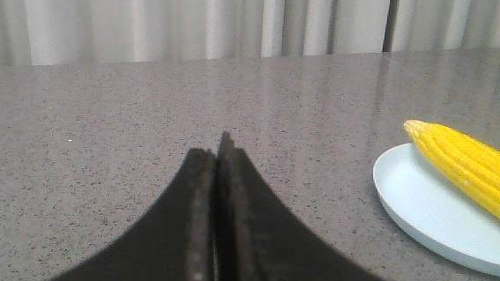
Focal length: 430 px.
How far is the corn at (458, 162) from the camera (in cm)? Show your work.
Actual size ≈ 4.5 cm
Opposite edges: (447, 176), (476, 140)
Size in the image = √((476 − 447)² + (176 − 140)²) = 46 px
Depth = focal length × actual size / size in the image = 430 × 4.5 / 46 = 42.1 cm
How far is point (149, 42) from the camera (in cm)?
76.3
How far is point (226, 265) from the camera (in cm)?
9.3
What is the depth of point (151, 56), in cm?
77.5
